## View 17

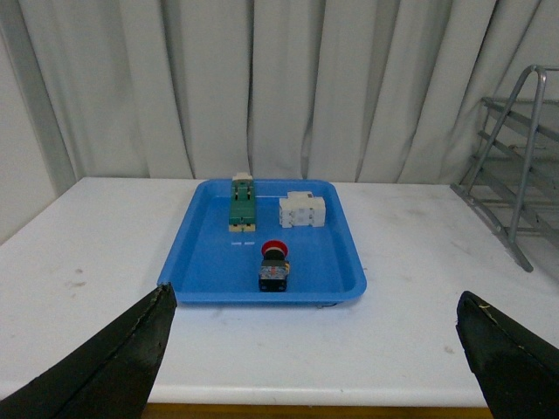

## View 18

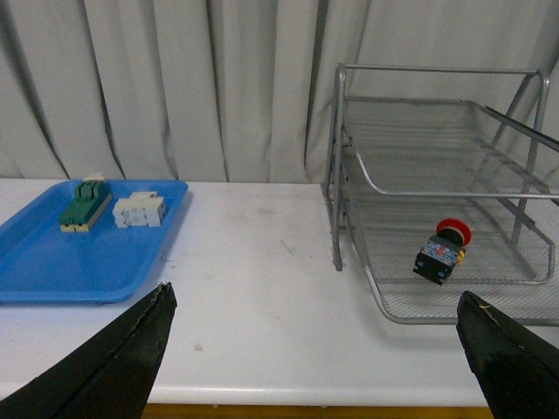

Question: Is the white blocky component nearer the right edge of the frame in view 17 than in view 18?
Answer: Yes

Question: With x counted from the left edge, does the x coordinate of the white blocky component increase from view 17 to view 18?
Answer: No

